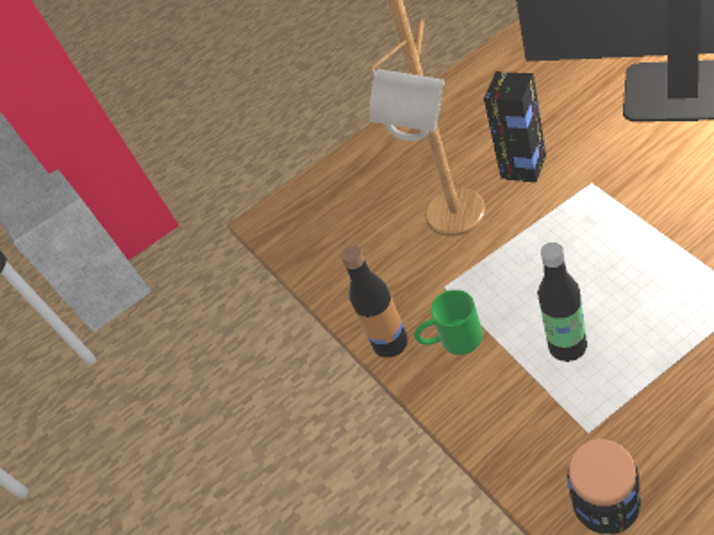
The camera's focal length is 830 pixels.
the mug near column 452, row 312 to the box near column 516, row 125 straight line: 0.3 metres.
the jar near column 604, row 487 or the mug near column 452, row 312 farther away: The mug.
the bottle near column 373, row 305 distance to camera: 1.2 metres.
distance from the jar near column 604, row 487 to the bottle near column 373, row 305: 0.4 metres.
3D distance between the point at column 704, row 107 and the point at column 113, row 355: 1.7 metres.
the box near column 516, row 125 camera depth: 1.4 metres.
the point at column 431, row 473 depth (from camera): 1.9 metres.
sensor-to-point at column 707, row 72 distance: 1.5 metres.
